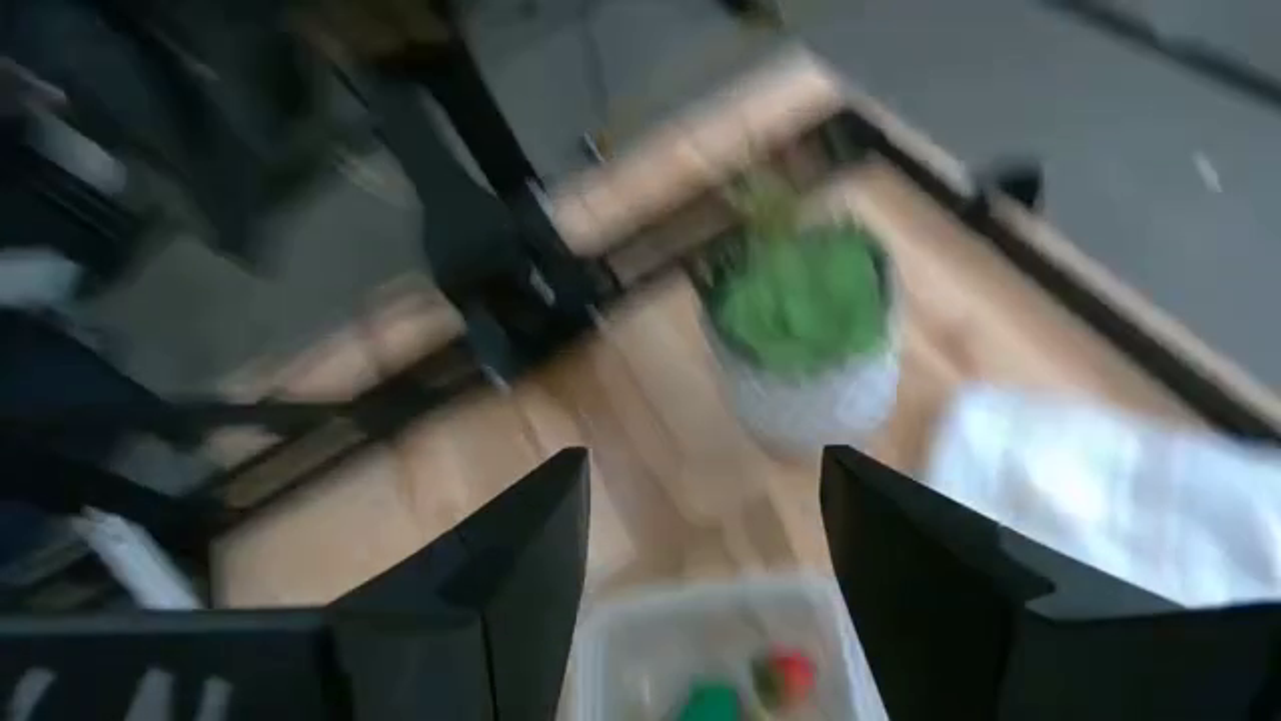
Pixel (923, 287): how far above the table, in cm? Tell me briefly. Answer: Its height is 0.0cm.
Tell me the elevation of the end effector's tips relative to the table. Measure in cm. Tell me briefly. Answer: The tips are 37.0cm up.
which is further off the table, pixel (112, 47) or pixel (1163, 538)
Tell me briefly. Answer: Pixel (112, 47) is higher.
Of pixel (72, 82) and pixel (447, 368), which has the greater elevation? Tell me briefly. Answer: It's pixel (72, 82).
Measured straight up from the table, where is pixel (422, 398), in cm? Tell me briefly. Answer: It's 1.7cm up.
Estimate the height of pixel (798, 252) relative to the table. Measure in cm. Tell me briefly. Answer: It's 15.9cm up.
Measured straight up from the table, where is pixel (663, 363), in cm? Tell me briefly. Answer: It's 0.0cm up.
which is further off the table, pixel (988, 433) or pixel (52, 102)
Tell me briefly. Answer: Pixel (52, 102) is higher.
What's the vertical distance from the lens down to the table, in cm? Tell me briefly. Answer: It's 47.2cm up.
